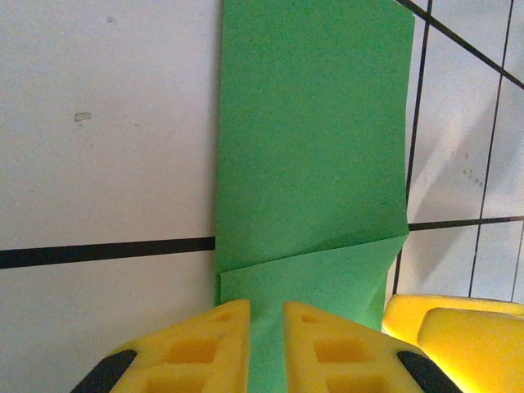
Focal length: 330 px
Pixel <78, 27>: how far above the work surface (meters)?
approx. 0.000 metres
